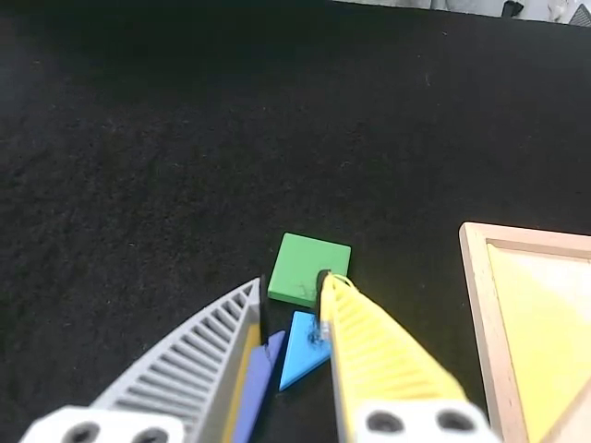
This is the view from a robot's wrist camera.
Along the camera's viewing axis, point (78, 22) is 32.8 cm out.
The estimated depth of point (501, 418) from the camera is 17.0 cm.
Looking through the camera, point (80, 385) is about 17.4 cm away.
